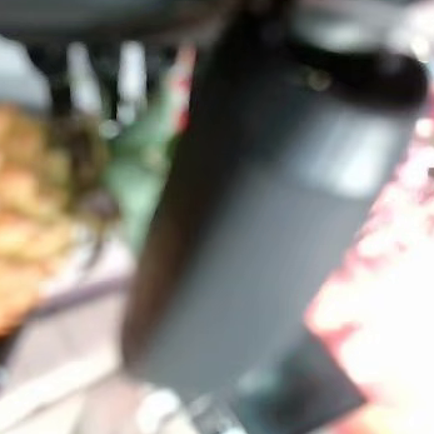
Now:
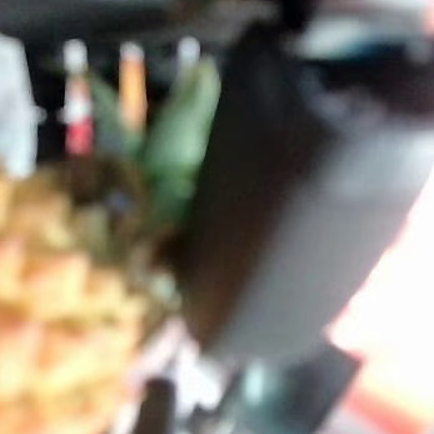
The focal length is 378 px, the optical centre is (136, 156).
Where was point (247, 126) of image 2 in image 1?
on the gripper
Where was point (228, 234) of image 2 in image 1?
on the gripper
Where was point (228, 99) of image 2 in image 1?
on the gripper
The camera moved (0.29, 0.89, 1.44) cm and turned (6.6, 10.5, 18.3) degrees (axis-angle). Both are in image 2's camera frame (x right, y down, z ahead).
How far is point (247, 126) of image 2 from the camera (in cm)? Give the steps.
Match in image 1: it moves with the camera, so can't triangulate
Depth by eye ≈ 6.2 cm
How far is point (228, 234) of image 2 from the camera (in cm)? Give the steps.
Match in image 1: it moves with the camera, so can't triangulate
Depth by eye ≈ 7.1 cm
